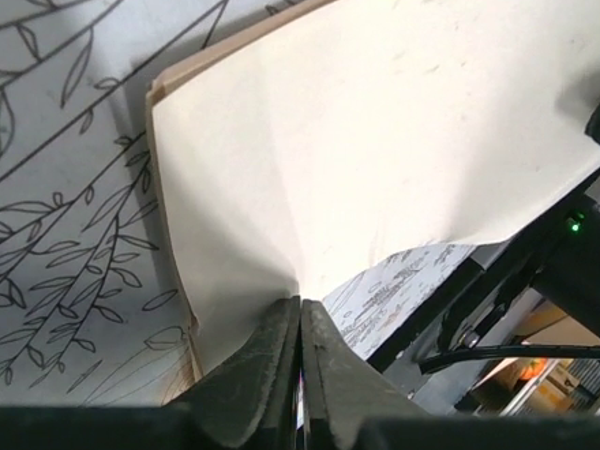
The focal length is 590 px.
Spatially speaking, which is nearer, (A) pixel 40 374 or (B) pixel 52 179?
(B) pixel 52 179

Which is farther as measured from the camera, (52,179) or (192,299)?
(192,299)

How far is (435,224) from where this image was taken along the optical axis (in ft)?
0.55

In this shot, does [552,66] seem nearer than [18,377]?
No

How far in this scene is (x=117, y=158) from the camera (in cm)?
7.9

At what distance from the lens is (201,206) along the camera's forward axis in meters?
0.09

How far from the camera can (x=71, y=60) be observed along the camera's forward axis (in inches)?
2.56

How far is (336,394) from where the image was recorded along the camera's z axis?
84 mm

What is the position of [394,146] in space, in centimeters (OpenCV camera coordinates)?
(2.1, -1.7, 12.9)

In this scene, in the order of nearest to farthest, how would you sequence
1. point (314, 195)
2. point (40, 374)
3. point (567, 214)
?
point (40, 374), point (314, 195), point (567, 214)

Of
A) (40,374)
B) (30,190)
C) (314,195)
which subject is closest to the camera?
(30,190)

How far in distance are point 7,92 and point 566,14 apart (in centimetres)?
10.8

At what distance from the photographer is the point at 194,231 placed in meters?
0.10

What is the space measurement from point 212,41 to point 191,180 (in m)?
0.02

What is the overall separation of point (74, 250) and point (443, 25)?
7.6 centimetres

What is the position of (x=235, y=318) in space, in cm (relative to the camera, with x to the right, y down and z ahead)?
(-1.4, 2.0, 12.7)

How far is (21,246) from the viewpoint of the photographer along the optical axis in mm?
76

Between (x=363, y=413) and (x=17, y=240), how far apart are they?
0.05 meters

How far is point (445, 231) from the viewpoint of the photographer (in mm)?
173

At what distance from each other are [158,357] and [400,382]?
0.24 metres

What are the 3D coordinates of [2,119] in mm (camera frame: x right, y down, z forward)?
(-32, -11, 63)

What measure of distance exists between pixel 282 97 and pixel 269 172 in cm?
1.5

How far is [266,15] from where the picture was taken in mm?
83
